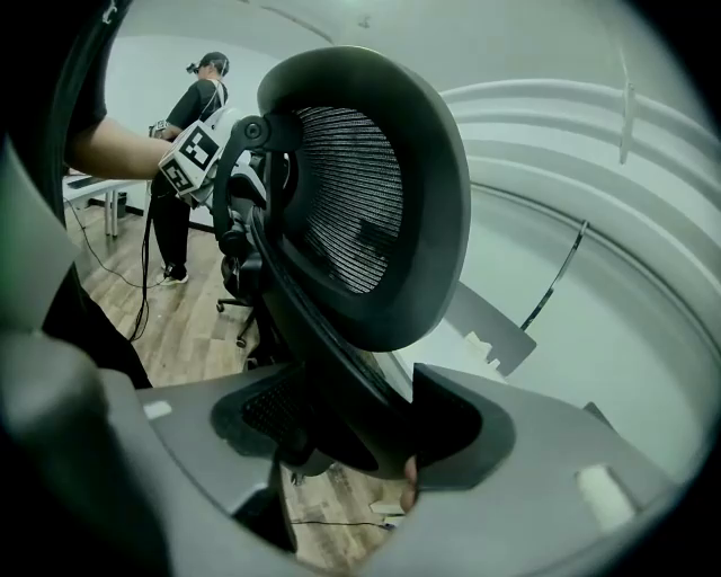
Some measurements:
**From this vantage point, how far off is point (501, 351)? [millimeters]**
Looks like 668 mm.

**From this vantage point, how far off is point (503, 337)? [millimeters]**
Looks like 676 mm.

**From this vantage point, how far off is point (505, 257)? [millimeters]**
Looks like 955 mm.

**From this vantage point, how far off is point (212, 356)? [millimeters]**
Looks like 802 mm.

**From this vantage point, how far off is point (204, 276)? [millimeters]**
Looks like 1290 mm.

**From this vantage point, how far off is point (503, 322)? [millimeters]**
Looks like 688 mm.

